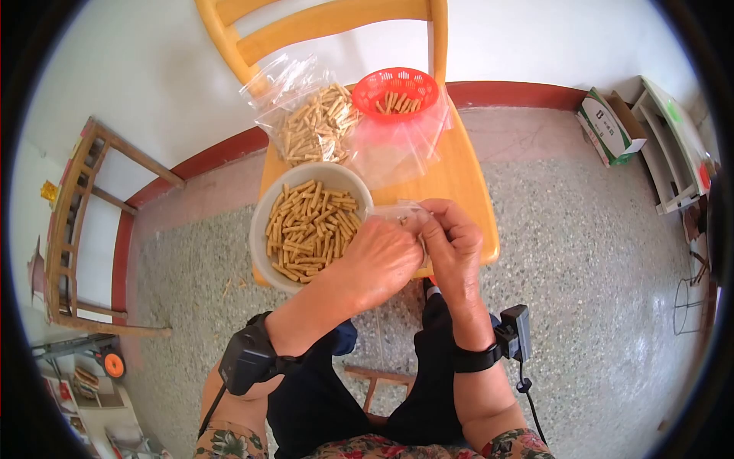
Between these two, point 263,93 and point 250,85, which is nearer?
point 250,85

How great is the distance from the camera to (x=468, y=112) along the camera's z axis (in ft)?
2.842

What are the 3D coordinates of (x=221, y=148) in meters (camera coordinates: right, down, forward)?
(-0.707, -0.375, 0.923)

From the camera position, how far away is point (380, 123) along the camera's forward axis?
0.422 m

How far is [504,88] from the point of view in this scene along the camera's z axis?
2.505 ft

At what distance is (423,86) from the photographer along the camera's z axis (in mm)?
407

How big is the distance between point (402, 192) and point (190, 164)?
117.6 centimetres

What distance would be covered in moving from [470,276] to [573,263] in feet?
2.579

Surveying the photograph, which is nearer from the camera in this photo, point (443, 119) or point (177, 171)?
point (443, 119)

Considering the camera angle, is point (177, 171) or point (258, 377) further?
point (177, 171)

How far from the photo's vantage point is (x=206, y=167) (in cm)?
101.3

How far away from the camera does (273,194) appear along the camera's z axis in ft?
1.156

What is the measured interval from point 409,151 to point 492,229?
0.191m

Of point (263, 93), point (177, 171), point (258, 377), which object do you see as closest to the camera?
point (258, 377)

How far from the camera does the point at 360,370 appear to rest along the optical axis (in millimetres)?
640

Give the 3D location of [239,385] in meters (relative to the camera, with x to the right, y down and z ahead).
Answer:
(-0.108, 0.132, 0.141)

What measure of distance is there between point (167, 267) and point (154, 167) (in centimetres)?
53.0

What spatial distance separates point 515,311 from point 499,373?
78 mm

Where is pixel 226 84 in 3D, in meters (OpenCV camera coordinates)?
(-0.587, -0.587, 0.701)

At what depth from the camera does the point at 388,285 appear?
0.663 ft

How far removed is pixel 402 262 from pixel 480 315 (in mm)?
104

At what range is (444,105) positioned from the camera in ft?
1.315

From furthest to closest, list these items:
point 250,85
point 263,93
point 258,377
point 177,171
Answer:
point 177,171 > point 263,93 > point 250,85 > point 258,377
